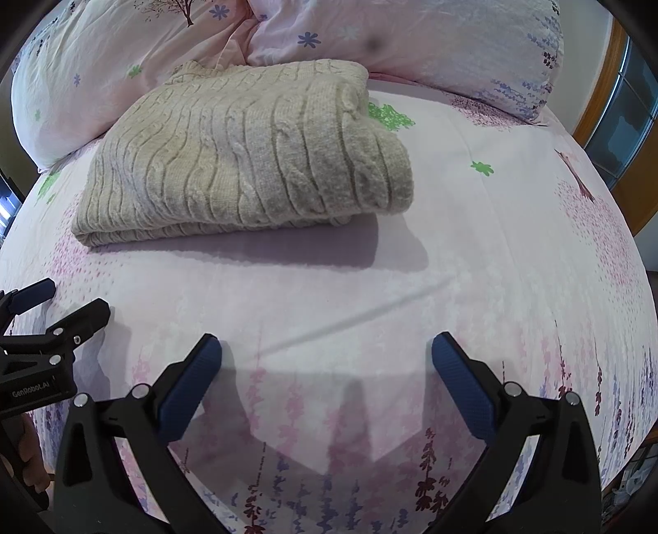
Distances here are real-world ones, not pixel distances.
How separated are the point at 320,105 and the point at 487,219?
13.8 centimetres

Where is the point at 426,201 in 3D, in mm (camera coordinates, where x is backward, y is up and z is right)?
(-155, 47, 67)

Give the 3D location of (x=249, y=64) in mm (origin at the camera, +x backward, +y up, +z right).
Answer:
(-226, 260, -98)

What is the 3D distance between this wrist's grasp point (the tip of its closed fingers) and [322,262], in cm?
4.2

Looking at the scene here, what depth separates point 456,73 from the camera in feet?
0.71

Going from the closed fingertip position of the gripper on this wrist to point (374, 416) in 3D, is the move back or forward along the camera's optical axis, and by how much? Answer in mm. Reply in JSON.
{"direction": "back", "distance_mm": 30}

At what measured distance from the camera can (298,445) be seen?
0.303 ft

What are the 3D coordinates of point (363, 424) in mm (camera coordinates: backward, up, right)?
(-97, -69, 16)

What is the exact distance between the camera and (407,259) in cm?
13.5

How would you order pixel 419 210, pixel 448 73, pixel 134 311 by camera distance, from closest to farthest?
1. pixel 134 311
2. pixel 419 210
3. pixel 448 73

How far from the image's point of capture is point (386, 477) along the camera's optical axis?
0.275ft

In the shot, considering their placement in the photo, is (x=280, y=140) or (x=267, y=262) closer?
(x=280, y=140)

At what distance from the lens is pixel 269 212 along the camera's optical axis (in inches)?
4.30

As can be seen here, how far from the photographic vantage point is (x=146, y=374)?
0.10 metres

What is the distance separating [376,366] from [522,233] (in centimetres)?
15.1

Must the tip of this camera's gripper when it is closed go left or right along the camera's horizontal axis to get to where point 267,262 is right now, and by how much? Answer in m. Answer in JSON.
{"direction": "left", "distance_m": 0.033}

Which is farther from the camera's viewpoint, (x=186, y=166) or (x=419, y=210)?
(x=419, y=210)

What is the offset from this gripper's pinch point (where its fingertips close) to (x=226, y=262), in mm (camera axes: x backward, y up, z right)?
(-3, 41, -57)

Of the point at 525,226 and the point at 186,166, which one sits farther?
the point at 525,226

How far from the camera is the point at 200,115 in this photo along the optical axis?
0.11 m

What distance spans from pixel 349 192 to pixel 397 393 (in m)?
0.09

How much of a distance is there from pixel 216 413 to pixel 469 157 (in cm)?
26.1

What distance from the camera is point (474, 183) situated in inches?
6.60

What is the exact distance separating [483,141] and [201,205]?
26.3cm

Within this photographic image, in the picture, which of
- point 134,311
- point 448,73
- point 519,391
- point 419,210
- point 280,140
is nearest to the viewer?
point 519,391

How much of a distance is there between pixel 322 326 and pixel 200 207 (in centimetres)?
8.2

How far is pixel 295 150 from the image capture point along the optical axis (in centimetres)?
9.3
